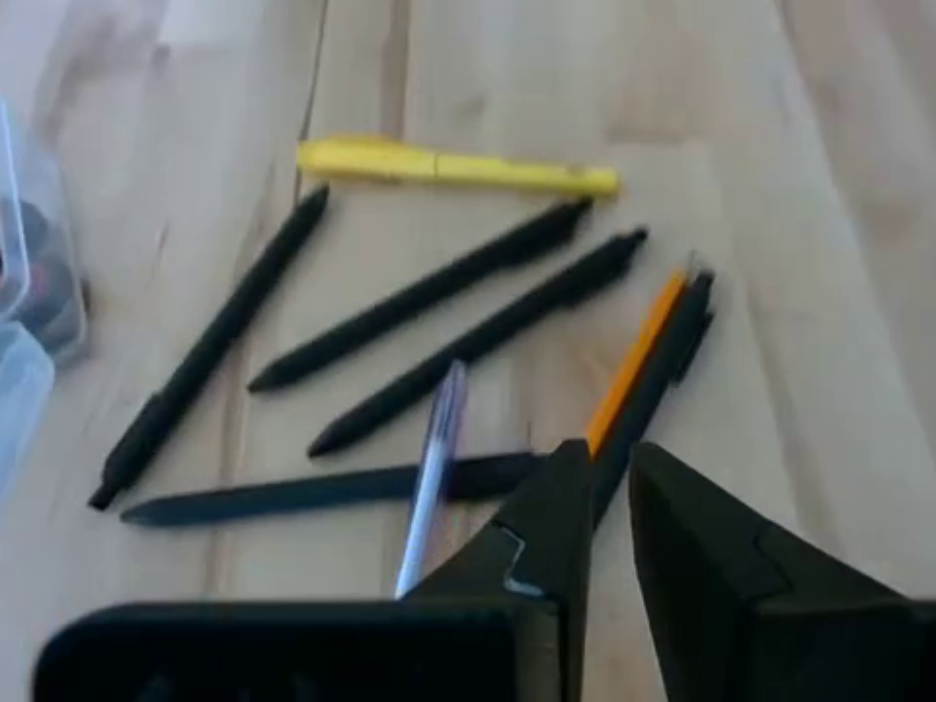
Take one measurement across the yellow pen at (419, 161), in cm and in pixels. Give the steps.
True size ≈ 15.8 cm
Edge pixels: (297, 152), (616, 176)
Size in the image = sqrt((616 - 297)^2 + (176 - 152)^2) = 320 px
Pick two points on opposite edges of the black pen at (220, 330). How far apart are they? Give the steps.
True size ≈ 16.3 cm
Edge pixels: (94, 508), (323, 188)
Size in the image = sqrt((323 - 94)^2 + (508 - 188)^2) = 393 px
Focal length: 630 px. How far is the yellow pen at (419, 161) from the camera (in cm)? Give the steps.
Depth = focal length * true size / size in the image = 630 * 15.8 / 320 = 31.1 cm
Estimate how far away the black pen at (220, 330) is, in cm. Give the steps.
Depth = focal length * true size / size in the image = 630 * 16.3 / 393 = 26.1 cm
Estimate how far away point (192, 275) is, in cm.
29.1
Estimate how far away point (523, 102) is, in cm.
34.1
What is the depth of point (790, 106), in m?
0.32
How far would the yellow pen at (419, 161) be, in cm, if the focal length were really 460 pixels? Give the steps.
Depth = focal length * true size / size in the image = 460 * 15.8 / 320 = 22.7 cm
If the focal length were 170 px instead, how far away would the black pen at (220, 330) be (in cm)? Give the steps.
Depth = focal length * true size / size in the image = 170 * 16.3 / 393 = 7.1 cm
